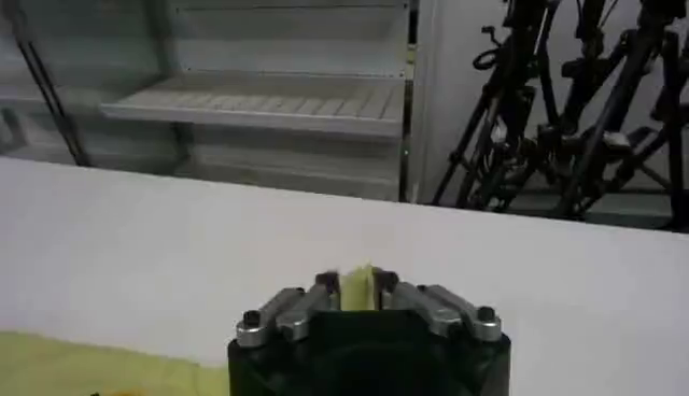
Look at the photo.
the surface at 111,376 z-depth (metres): 0.264
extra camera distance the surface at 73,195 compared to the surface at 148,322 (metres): 0.186
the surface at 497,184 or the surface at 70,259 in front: surface at 70,259
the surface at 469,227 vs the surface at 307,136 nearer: surface at 469,227
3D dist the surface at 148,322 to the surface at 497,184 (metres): 0.836
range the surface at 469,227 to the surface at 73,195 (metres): 0.527
